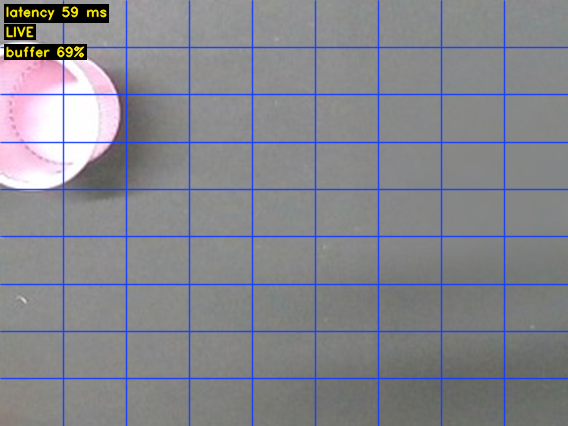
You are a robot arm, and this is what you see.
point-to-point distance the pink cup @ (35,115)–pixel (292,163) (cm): 19
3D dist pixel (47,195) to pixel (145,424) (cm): 20
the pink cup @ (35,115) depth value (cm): 57
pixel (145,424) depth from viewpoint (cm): 62
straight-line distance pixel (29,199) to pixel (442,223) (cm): 31
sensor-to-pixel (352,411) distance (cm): 62
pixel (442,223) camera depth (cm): 60
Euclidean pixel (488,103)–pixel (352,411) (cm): 26
